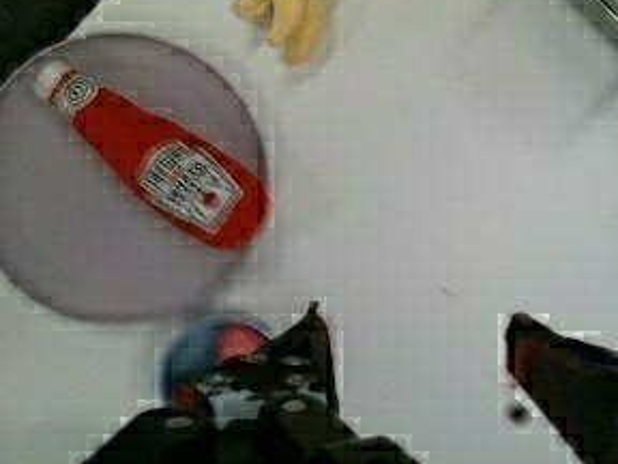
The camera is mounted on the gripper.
Give the pixel coordinates of a grey plate. (Use "None" if it's out of view.)
(22, 228)

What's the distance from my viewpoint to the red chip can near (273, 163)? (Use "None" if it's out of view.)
None

